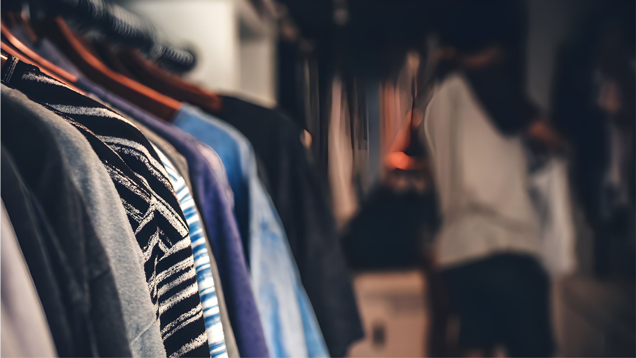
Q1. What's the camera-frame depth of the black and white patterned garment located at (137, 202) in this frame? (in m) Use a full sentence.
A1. The depth of the black and white patterned garment located at (137, 202) is 0.479 meters.

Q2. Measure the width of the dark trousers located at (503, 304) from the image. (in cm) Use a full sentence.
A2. Measured across, the dark trousers located at (503, 304) comes to 41.5 centimeters.

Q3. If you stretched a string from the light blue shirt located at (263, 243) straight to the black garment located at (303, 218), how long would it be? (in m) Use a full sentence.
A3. In the real scene, the light blue shirt located at (263, 243) and the black garment located at (303, 218) are separated by 0.149 meters, point to point.

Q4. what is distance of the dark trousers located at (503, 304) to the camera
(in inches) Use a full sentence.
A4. Seen from the camera, the dark trousers located at (503, 304) lies at a depth of 64.1 inches.

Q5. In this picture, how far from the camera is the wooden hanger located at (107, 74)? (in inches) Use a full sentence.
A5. The camera sees the wooden hanger located at (107, 74) at a depth of 28.7 inches.

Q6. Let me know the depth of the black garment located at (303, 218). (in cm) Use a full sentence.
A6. The black garment located at (303, 218) appears at a camera distance of 87.3 centimeters.

